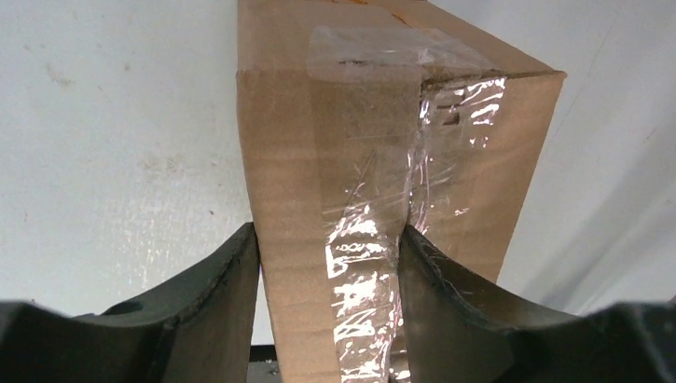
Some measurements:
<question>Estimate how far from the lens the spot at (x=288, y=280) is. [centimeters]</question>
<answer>14.0 cm.</answer>
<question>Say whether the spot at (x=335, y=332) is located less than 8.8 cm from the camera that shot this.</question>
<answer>Nope.</answer>
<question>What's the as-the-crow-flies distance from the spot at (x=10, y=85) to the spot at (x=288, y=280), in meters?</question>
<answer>0.163 m.</answer>
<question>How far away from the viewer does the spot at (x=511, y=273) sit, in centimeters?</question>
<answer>41.3 cm.</answer>
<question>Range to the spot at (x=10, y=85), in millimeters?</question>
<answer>183 mm.</answer>
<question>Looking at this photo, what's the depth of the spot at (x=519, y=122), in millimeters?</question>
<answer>122 mm.</answer>
